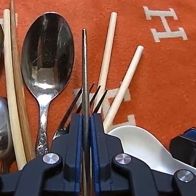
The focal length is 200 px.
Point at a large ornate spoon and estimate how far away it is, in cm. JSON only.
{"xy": [47, 51], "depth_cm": 14.0}
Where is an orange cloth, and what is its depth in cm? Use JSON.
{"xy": [164, 77], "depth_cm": 17.2}
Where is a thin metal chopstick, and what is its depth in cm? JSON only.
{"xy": [84, 63], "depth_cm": 15.2}
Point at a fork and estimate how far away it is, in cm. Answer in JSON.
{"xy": [73, 105], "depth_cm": 14.6}
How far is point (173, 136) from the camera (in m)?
0.152
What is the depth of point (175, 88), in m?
0.170
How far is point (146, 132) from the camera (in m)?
0.141
